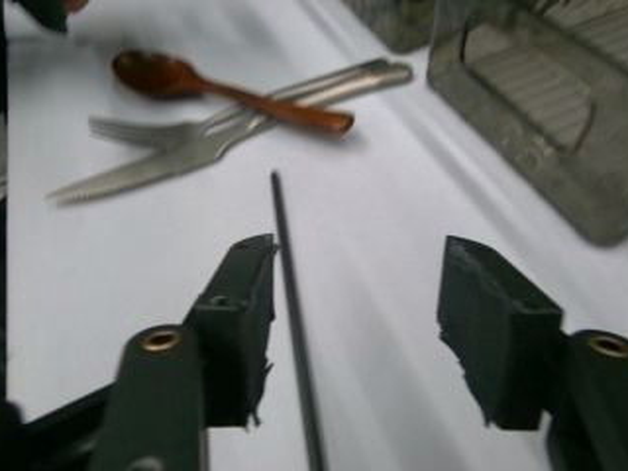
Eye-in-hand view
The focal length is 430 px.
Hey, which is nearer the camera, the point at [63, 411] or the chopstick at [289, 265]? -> The point at [63, 411]
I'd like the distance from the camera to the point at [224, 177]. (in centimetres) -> Approximately 24.2 centimetres
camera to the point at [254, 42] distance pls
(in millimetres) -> Approximately 320 millimetres
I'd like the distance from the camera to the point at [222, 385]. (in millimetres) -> Approximately 74 millimetres
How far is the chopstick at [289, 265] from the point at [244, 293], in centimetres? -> Approximately 12.7 centimetres
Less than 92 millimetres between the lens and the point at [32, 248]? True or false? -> False
